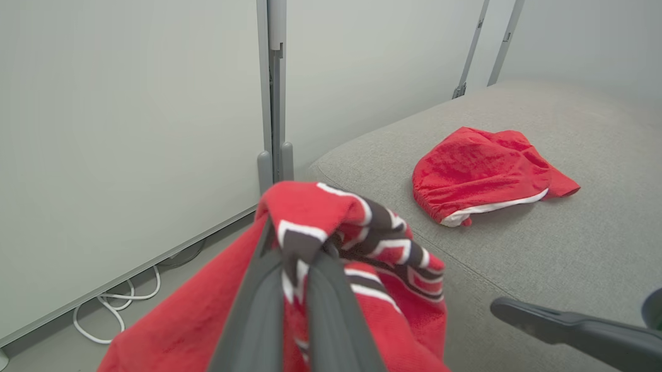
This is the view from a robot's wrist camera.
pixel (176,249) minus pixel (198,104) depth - 0.11 metres.
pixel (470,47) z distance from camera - 1.38 metres.
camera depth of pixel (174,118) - 0.58 metres.
